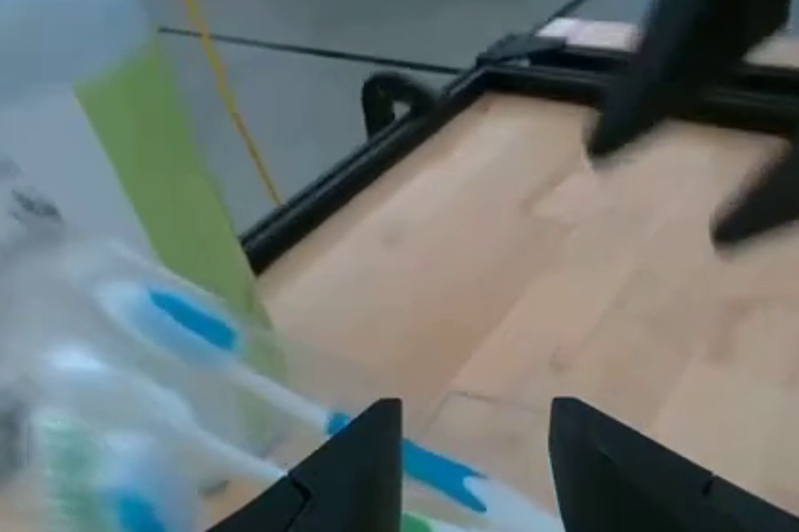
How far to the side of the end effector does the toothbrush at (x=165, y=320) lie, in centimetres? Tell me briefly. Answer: That's 6.3cm to the left.
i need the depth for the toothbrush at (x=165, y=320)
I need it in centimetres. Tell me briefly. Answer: Somewhere near 13.2cm.
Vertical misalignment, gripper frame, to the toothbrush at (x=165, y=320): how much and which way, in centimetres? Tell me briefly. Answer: It's 0.8cm up.
